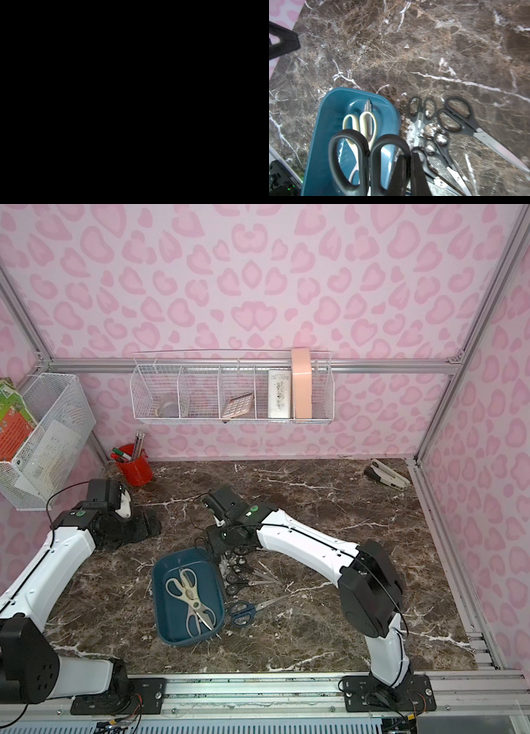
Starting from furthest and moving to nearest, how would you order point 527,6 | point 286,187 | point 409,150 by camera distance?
point 286,187 > point 527,6 > point 409,150

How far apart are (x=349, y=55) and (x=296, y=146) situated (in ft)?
0.91

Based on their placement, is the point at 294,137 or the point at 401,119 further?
the point at 294,137

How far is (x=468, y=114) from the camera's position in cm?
20.5

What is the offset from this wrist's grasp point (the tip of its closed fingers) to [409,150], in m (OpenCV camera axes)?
(0.002, -0.012, -0.008)

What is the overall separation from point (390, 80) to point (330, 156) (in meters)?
0.18

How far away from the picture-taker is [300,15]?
0.35m

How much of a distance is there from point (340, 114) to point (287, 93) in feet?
0.72

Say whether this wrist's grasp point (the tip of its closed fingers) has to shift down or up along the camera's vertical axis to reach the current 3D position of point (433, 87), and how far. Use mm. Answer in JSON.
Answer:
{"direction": "up", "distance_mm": 72}

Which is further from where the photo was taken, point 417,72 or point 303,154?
point 303,154

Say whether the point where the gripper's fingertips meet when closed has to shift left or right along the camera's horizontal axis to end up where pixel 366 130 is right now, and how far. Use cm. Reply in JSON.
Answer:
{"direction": "left", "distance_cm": 7.6}

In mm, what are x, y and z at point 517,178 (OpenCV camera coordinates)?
(202, 128, 176)

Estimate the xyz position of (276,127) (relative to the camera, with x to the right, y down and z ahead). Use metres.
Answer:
(-0.368, 0.081, 0.347)

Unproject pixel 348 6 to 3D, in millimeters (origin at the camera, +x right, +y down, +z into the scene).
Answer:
(-139, -231, 305)

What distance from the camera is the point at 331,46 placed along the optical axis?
1.020 ft

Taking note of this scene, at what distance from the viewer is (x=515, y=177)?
17.7 cm

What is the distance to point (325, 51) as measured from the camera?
1.036 feet

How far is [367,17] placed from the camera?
28.5cm

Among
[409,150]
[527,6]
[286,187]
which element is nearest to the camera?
[409,150]

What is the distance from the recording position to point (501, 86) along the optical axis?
19.3 centimetres

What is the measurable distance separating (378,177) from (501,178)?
0.744 feet

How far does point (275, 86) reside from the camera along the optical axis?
0.36m

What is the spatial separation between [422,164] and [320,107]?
0.740ft

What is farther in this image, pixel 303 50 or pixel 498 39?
pixel 303 50

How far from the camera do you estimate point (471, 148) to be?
0.653ft

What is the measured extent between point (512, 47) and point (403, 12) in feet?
0.76

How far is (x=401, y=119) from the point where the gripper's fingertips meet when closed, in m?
0.14
